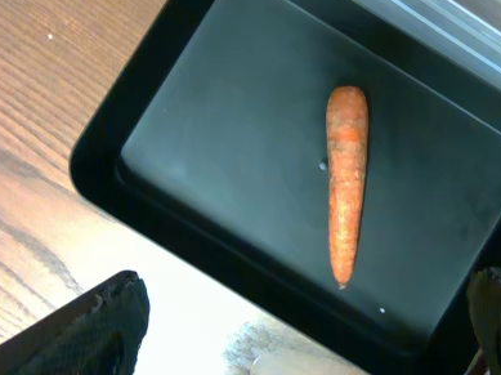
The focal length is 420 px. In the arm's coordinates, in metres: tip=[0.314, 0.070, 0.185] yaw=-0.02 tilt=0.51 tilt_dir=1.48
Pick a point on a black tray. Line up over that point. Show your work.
Black tray: at (197, 157)
Going straight down, the gripper lands at: (291, 207)
Error right in the image ≈ -0.065 m
Error up in the image ≈ 0.033 m
Image right, in the arm's axes = (cos(yaw), sin(yaw)) = (cos(-0.02), sin(-0.02)) = (1.000, -0.020)
Image up, in the arm's axes = (-sin(yaw), cos(yaw)) = (0.020, 1.000)
Move = error right * image right + error up * image up = -0.065 * (1.000, -0.020) + 0.033 * (0.020, 1.000) = (-0.064, 0.034) m
Goal = tip + move = (0.314, 0.070) + (-0.064, 0.034) = (0.250, 0.104) m
Length of the move = sqrt((-0.064)^2 + 0.034^2) = 0.072 m
Lined up to begin with (within 0.02 m)? 0.072 >= 0.02, so no
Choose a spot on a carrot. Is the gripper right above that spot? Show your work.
Carrot: at (347, 112)
Going straight down, the gripper lands at: (291, 207)
Error right in the image ≈ 0.033 m
Error up in the image ≈ 0.062 m
Image right, in the arm's axes = (cos(yaw), sin(yaw)) = (cos(-0.02), sin(-0.02)) = (1.000, -0.020)
Image up, in the arm's axes = (-sin(yaw), cos(yaw)) = (0.020, 1.000)
Move = error right * image right + error up * image up = 0.033 * (1.000, -0.020) + 0.062 * (0.020, 1.000) = (0.034, 0.061) m
Goal = tip + move = (0.314, 0.070) + (0.034, 0.061) = (0.348, 0.131) m
Length of the move = sqrt(0.034^2 + 0.061^2) = 0.070 m
Lined up (within 0.02 m)? 0.070 >= 0.02, so no
